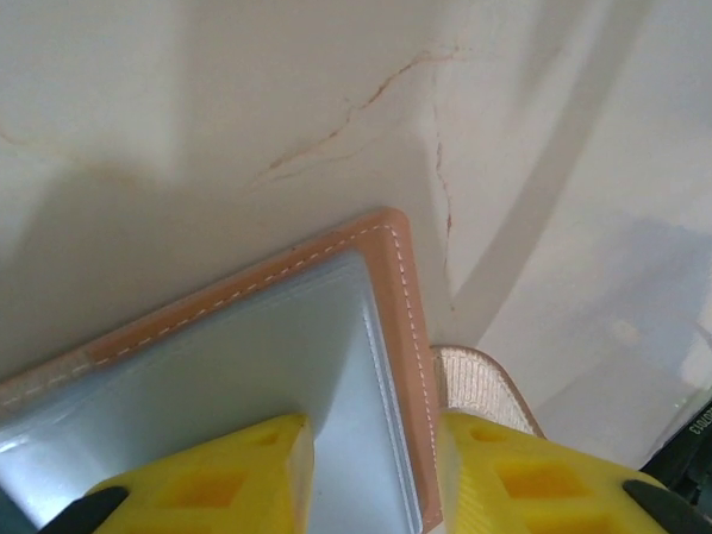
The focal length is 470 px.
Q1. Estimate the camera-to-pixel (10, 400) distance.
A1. 6.6 cm

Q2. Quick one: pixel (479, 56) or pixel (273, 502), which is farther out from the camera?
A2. pixel (479, 56)

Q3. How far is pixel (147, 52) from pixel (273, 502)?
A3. 6.3 cm

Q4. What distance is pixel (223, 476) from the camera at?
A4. 7.2 cm

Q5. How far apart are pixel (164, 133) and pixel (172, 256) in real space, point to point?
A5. 1.9 cm

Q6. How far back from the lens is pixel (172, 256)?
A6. 7.3 cm

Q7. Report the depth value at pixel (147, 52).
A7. 6.1 cm

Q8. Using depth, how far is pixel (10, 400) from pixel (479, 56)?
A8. 9.7 cm

